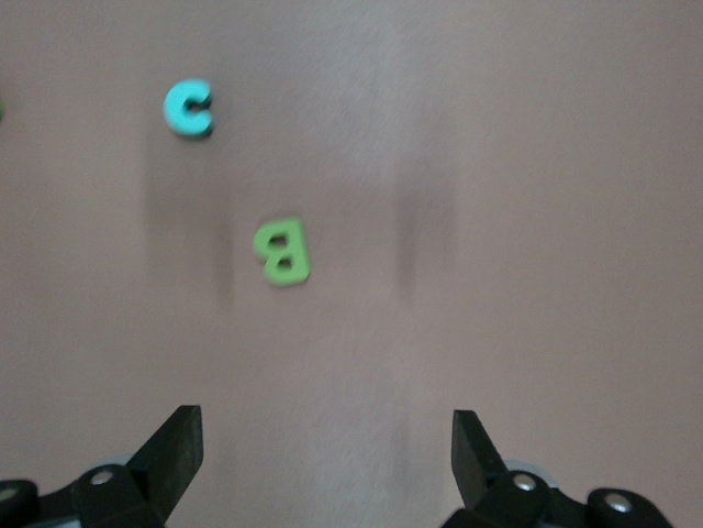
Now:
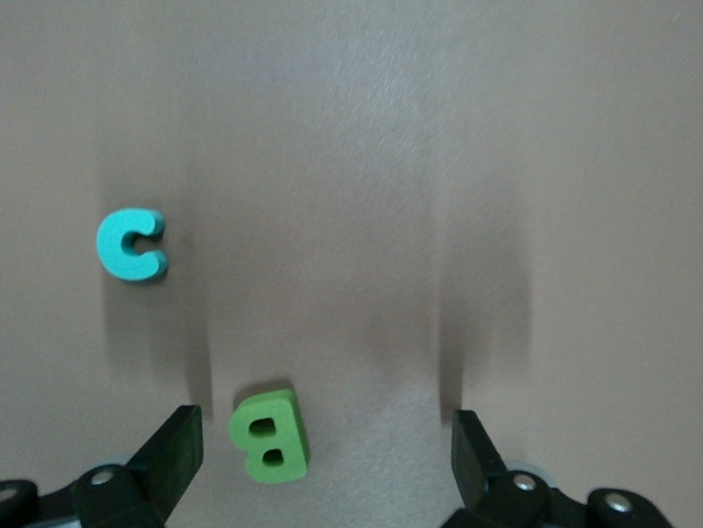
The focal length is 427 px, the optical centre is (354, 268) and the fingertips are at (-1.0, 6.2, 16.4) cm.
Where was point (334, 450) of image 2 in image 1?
[328, 266]
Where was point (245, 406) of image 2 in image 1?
[267, 225]
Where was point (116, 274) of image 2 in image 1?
[176, 129]
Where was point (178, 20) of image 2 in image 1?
out of view
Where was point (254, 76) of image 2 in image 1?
out of view
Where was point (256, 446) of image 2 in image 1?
[273, 255]
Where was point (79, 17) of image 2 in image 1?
out of view
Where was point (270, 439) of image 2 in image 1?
[283, 250]
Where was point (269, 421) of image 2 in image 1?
[283, 239]
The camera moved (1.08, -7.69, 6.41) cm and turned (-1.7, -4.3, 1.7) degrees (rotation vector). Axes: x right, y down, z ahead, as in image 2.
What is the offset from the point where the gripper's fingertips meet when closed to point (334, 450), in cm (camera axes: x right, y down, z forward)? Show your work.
In image 1: (328, 266)
Lens distortion: small
Corrected for the turn = (328, 266) rotated by (1.7, 4.3, -1.7) degrees = (360, 254)
Parallax in y = 254 - 450 = -196 px
Pixels from centre = 254 - 268 = -14 px
Depth = (focal length * move down - pixels from centre * move ahead) / parallax = (427 * (-7.69) - (-14) * 6.41) / (-196) = (-3283.63 - (-89.74)) / (-196) = -3193.89 / (-196) = 16.3 cm
Right of the camera = (x - centre x) * depth / focal length = (334 - 354) * 16.3 / 427 = -0.8 cm
Down from the camera = (y - centre y) * depth / focal length = (450 - 268) * 16.3 / 427 = 6.9 cm
Offset = (right, down, depth) - fingertips = (-0.8, 6.9, 16.3) - (-1.0, 6.2, 16.4) = (0.2, 0.7, -0.1) cm
Between the fingers? yes
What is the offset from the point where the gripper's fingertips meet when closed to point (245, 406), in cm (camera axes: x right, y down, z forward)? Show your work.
In image 1: (267, 225)
Lens distortion: small
Corrected for the turn = (267, 225) rotated by (1.7, 4.3, -1.7) degrees = (298, 215)
Parallax in y = 215 - 406 = -191 px
Pixels from centre = 215 - 268 = -53 px
Depth = (focal length * move down - pixels from centre * move ahead) / parallax = (427 * (-7.69) - (-53) * 6.41) / (-191) = (-3283.63 - (-339.73)) / (-191) = -2943.9 / (-191) = 15.4 cm
Right of the camera = (x - centre x) * depth / focal length = (245 - 354) * 15.4 / 427 = -3.9 cm
Down from the camera = (y - centre y) * depth / focal length = (406 - 268) * 15.4 / 427 = 5.0 cm
Offset = (right, down, depth) - fingertips = (-3.9, 5.0, 15.4) - (-1.0, 6.2, 16.4) = (-2.9, -1.2, -1.0) cm
Between the fingers? maybe
